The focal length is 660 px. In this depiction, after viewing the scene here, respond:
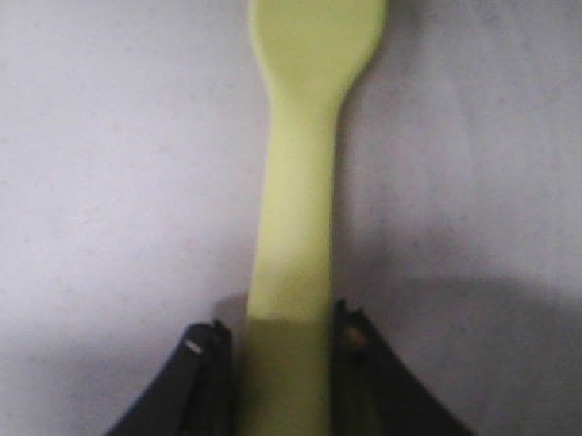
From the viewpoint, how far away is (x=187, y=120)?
0.425ft

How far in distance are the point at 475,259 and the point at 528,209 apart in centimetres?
1.3

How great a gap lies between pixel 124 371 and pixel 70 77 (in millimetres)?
59

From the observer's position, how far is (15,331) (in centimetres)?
13.2

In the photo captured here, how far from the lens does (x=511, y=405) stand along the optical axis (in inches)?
4.79

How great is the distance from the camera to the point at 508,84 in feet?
0.407

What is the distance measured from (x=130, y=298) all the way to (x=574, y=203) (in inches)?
3.34

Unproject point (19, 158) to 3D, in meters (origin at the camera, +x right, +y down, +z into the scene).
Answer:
(-0.054, -0.012, 0.130)

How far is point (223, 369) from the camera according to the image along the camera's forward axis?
0.099 metres

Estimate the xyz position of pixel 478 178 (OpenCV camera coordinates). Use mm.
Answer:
(35, -7, 126)

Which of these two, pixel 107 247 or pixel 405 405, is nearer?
pixel 405 405

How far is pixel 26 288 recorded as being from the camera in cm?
13.1

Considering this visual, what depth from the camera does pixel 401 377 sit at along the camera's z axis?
0.093 metres

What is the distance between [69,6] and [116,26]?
0.033 feet

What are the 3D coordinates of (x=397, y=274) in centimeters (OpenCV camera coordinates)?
(2.0, 1.1, 12.9)

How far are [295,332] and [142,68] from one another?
0.060 meters

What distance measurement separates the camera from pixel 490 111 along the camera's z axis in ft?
0.411

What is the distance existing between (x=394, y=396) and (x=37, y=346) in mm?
78

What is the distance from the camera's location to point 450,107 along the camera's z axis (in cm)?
12.7

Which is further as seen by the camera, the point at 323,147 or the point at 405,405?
the point at 323,147

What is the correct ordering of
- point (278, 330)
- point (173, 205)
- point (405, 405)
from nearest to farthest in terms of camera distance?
point (405, 405) → point (278, 330) → point (173, 205)

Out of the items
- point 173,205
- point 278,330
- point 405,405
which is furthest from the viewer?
point 173,205
